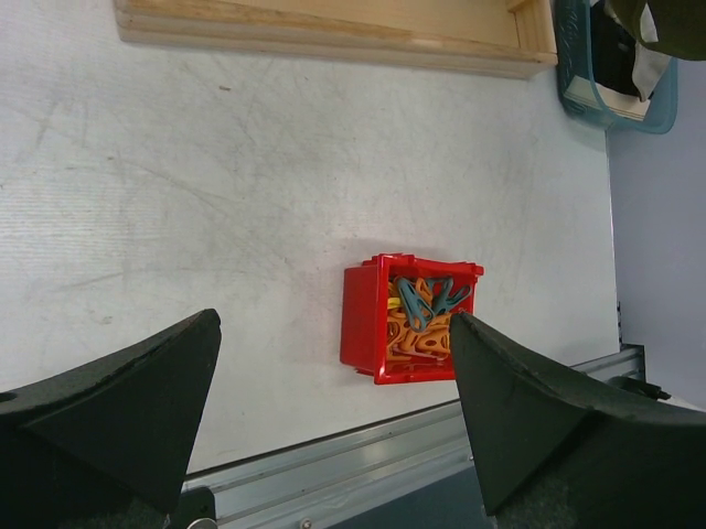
(1) Which is closer to the camera if you compare the spot at pixel (640, 317) and the spot at pixel (42, 129)?
Solution: the spot at pixel (42, 129)
(2) Figure out the depth difference between the spot at pixel (442, 419) and the closer spot at pixel (39, 17)
(Unit: cm)
Solution: ~21.2 cm
(3) Report the depth value at the spot at pixel (666, 240). (Unit: cm)
Solution: ~77.6 cm
(4) distance from camera to the spot at pixel (279, 257)? (Unit: cm)
Solution: ~42.6 cm
(5) Guess how far the spot at pixel (681, 346) is from the lens. (Unit: cm)
Solution: ~76.7 cm
(6) What distance separates the spot at pixel (279, 257) from the spot at pixel (681, 346)? (Unit: cm)
Solution: ~75.9 cm
